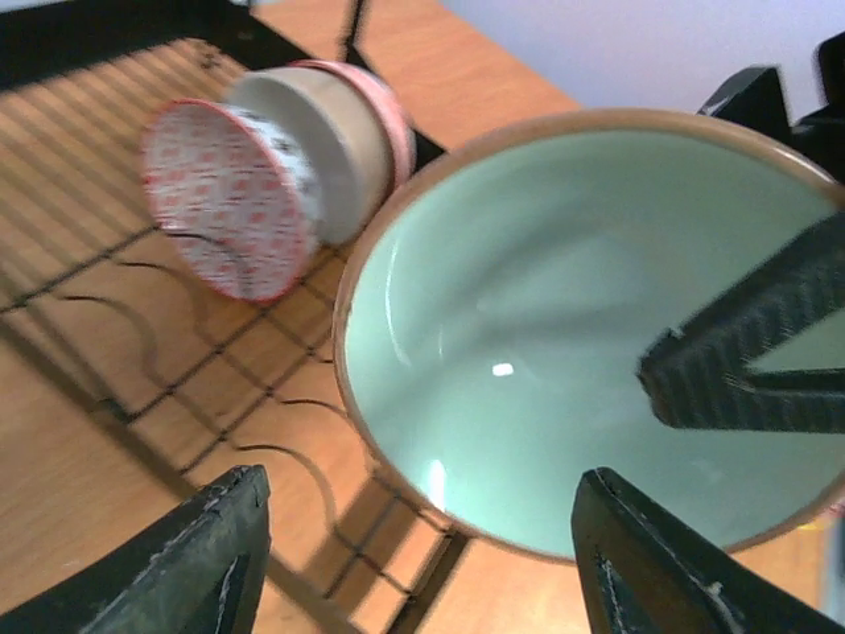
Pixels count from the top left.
[request] Please work out how wide the red-and-white patterned bowl at (233,185) is. Use inches.
[reply] 4.4 inches
[request] If I'm looking through this camera, how far away is the turquoise bowl at (508,287) (inches)?
[reply] 5.6 inches
[request] What's the straight distance from the turquoise bowl at (508,287) over to the red-and-white patterned bowl at (233,185) (inches)?
[reply] 9.7 inches
